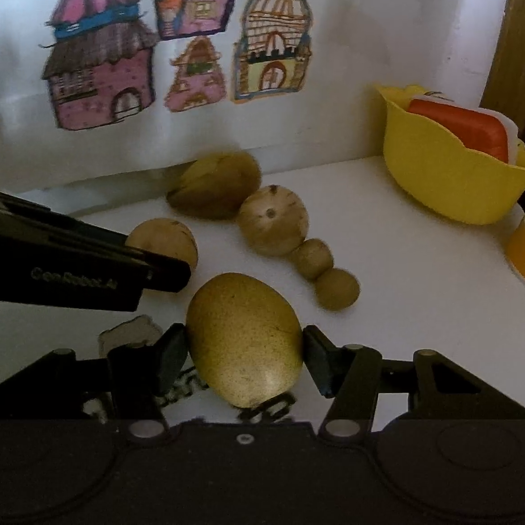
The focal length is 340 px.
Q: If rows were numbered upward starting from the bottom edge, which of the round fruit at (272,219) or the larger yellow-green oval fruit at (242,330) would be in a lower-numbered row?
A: the larger yellow-green oval fruit
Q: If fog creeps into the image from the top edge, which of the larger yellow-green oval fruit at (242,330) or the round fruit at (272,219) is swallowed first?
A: the round fruit
